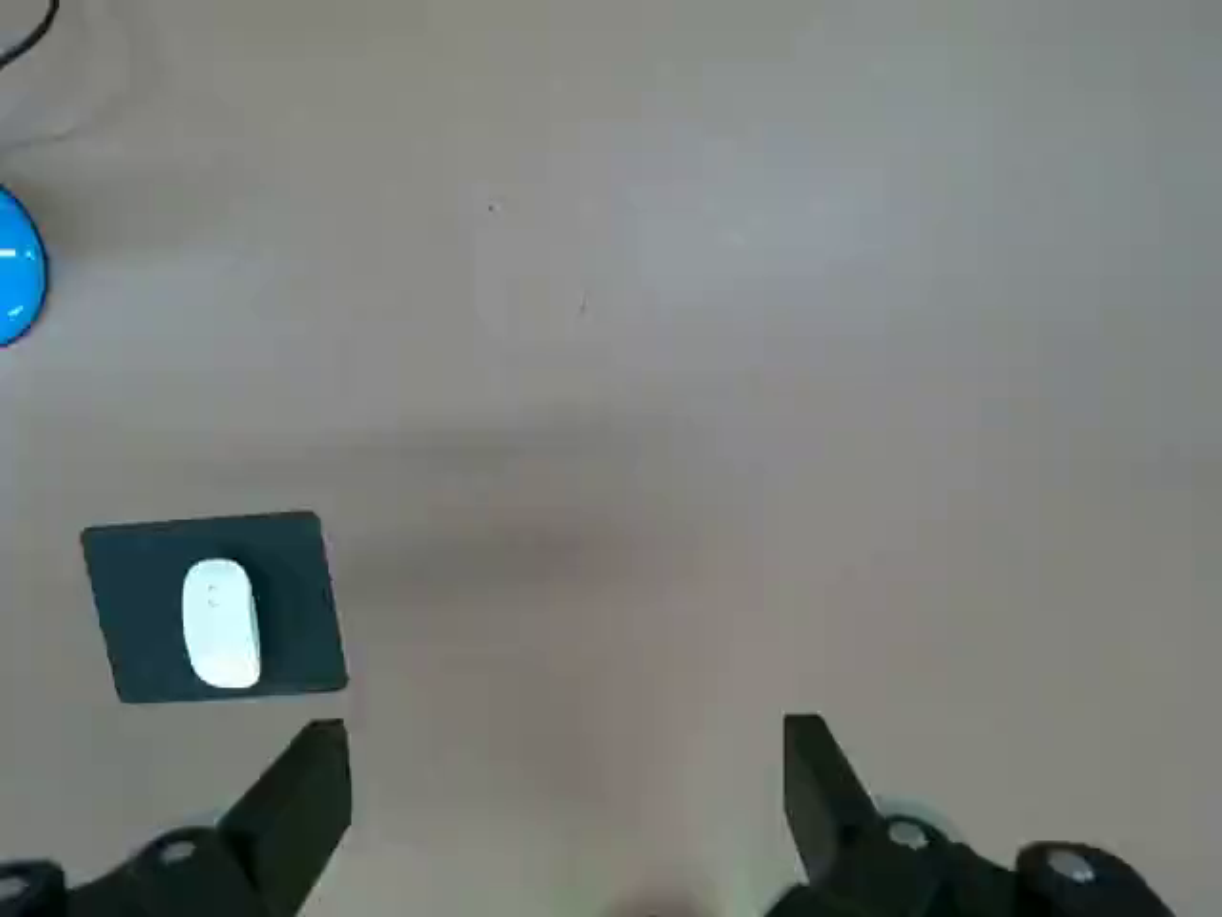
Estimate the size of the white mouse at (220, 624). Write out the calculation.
True size ≈ 11.1 cm
Endpoints: (215, 558), (225, 688)
Apparent size = √((225 − 215)² + (688 − 558)²) = 130 px
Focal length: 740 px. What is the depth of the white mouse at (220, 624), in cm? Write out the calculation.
Distance from the camera = focal length × true size ÷ apparent size = 740 × 11.1 ÷ 130 = 63.2 cm
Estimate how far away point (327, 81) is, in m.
0.564
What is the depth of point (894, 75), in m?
0.554
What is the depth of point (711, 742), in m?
0.653
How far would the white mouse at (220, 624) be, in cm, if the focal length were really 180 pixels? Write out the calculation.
Distance from the camera = focal length × true size ÷ apparent size = 180 × 11.1 ÷ 130 = 15.4 cm
